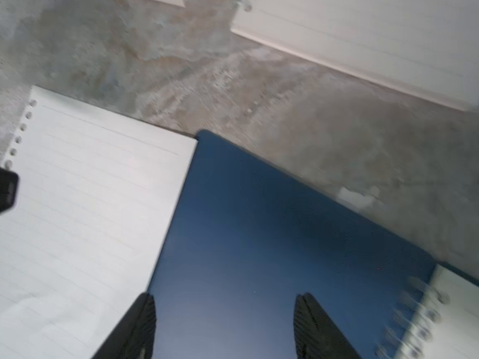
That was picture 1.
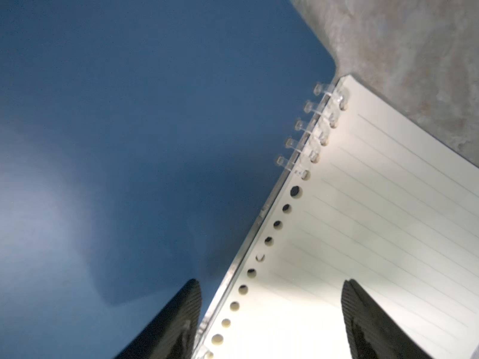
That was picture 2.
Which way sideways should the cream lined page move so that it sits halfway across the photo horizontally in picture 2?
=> left
